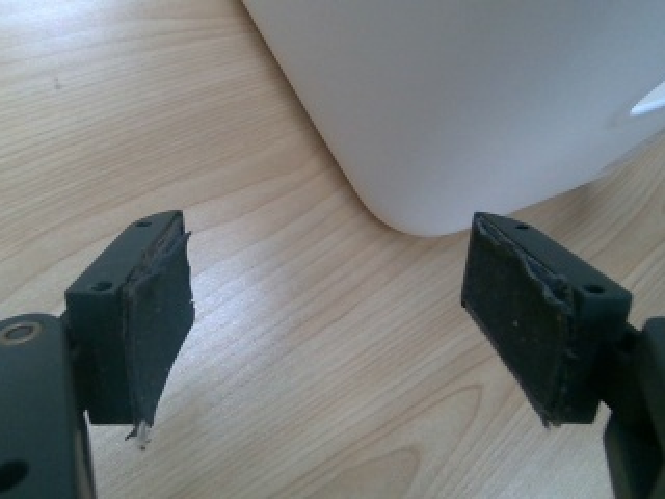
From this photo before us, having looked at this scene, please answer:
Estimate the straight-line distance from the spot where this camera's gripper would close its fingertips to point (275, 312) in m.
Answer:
0.074

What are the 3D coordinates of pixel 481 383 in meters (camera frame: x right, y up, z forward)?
(0.060, -0.054, 0.187)

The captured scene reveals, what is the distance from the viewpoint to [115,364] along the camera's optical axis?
71mm

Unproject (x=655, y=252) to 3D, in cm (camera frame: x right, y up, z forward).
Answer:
(17.5, -0.2, 25.7)

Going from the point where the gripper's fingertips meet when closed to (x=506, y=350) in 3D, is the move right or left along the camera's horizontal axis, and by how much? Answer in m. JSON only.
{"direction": "right", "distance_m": 0.039}

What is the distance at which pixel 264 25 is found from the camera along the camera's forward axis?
0.217m

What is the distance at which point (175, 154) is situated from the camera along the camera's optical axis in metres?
0.191

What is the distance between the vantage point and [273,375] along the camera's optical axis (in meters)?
0.162

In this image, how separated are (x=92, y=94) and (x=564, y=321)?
0.660ft

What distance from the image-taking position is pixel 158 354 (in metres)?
0.084

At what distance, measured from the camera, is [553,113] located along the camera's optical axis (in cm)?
13.5

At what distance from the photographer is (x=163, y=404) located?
147 millimetres

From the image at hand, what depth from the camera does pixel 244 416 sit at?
0.502ft

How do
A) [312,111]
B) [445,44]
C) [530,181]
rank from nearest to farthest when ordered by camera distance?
1. [445,44]
2. [530,181]
3. [312,111]

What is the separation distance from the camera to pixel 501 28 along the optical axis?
11.8cm

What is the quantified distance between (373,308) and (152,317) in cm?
11.7

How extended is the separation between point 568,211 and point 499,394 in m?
0.117

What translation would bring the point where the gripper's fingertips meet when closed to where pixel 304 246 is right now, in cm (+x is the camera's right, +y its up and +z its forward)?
(-0.9, -0.3, 8.3)

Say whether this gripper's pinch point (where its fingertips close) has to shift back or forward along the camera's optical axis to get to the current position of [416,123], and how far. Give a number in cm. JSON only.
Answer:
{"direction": "forward", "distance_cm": 4.6}

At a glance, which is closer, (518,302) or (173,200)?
(518,302)

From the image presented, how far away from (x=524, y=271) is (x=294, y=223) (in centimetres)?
12.0

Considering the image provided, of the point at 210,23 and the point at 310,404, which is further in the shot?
the point at 210,23

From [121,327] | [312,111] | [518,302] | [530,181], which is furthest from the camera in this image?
[312,111]

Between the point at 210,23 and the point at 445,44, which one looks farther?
the point at 210,23

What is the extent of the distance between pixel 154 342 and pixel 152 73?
0.551 feet

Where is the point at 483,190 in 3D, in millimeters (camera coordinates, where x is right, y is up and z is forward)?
(55, 22, 171)

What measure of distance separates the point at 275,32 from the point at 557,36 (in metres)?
0.136
